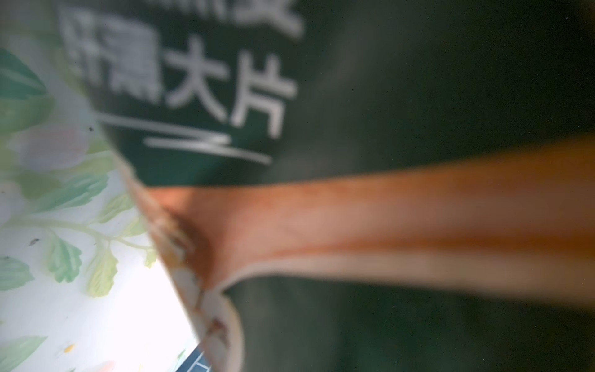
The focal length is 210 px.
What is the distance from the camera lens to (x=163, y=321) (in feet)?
1.146

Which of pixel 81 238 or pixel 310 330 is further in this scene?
pixel 81 238

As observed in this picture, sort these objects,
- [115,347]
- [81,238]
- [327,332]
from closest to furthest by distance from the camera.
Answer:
[327,332] → [81,238] → [115,347]

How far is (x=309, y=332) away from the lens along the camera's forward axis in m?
0.068

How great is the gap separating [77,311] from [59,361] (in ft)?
0.150

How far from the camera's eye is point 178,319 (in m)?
0.397

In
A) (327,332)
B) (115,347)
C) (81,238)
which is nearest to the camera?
(327,332)

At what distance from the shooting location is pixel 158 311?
32.4 cm

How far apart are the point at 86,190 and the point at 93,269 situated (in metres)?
0.078

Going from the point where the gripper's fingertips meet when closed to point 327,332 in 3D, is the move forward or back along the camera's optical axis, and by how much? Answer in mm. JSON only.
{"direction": "back", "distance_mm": 29}

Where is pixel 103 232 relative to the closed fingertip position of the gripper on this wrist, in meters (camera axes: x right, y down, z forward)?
(-0.185, -0.016, 0.100)

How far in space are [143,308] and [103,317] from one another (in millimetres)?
64

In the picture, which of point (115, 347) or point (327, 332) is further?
point (115, 347)

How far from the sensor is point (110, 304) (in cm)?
23.1

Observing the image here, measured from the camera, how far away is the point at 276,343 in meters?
0.075

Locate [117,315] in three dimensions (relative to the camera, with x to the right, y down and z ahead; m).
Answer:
(-0.216, 0.134, 0.246)

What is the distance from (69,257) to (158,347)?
27.9 centimetres

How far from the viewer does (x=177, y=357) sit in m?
0.454

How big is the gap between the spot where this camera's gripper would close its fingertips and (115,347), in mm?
313

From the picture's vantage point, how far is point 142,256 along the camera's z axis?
25.5 cm

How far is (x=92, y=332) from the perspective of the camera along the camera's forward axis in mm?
220

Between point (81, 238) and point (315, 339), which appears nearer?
point (315, 339)

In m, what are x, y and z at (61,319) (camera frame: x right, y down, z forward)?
(-0.213, 0.105, 0.185)

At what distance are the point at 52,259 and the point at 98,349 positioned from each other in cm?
14.1

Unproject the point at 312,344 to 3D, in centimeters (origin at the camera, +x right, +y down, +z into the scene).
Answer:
(0.4, 4.6, 6.7)
